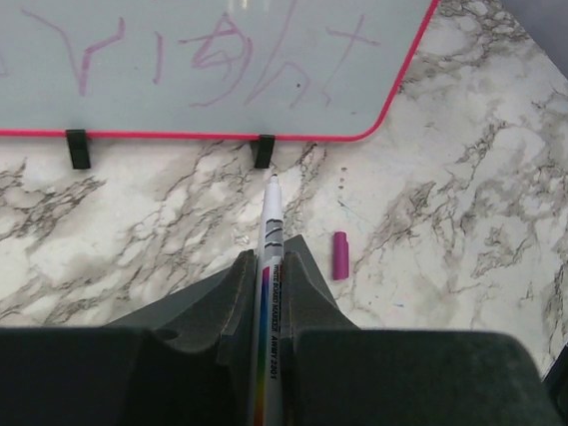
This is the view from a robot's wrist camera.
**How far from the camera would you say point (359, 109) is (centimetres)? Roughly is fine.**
33

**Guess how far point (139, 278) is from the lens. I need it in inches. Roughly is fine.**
11

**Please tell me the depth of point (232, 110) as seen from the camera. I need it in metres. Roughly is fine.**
0.30

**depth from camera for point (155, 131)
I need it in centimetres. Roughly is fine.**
30

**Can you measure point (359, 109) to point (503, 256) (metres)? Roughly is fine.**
0.22

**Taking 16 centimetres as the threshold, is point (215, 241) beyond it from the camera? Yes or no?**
yes

